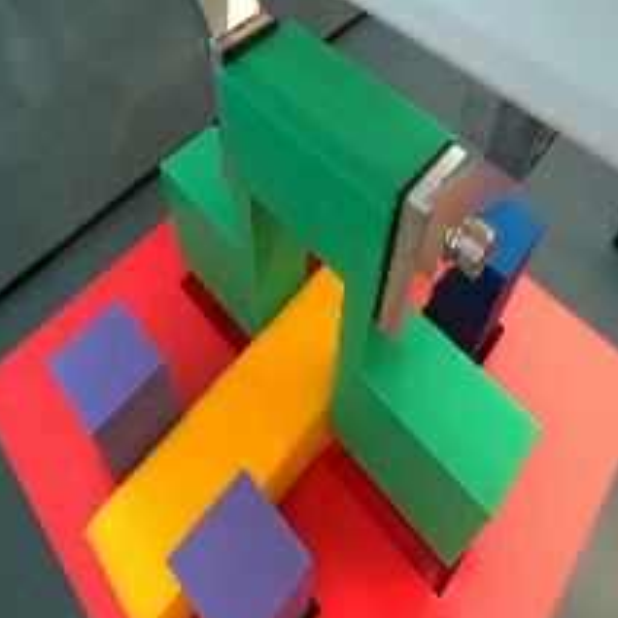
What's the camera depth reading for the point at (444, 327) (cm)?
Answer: Roughly 21.0 centimetres.
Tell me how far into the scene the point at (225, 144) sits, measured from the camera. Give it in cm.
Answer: Roughly 15.2 centimetres.
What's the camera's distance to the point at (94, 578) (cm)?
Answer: Roughly 17.1 centimetres.
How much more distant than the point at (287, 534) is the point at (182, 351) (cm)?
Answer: Roughly 9.0 centimetres.
